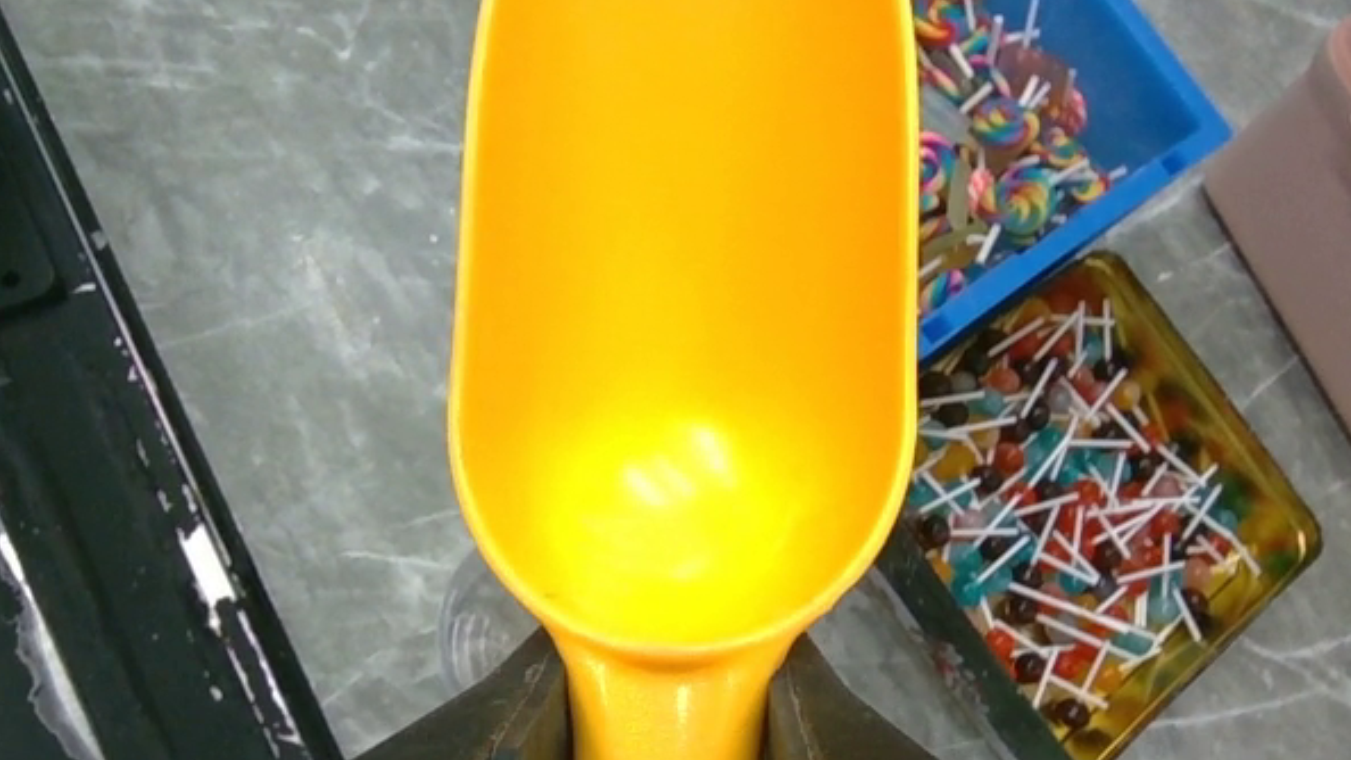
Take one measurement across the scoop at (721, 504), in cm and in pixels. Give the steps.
True span ≈ 5.4 cm
Endpoints: (462, 504), (899, 504)
Apparent span = 899 - 462 = 437 px
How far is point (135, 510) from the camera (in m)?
0.368
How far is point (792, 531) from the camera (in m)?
0.130
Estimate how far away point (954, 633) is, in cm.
39.5
